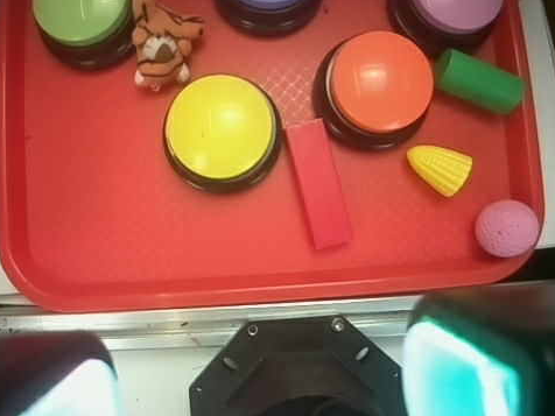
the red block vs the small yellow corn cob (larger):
The red block.
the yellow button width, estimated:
0.081 metres.
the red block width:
0.029 metres.
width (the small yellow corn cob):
0.028 metres.
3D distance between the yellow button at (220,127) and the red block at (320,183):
0.081 metres.
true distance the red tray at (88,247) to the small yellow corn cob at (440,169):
0.266 metres.
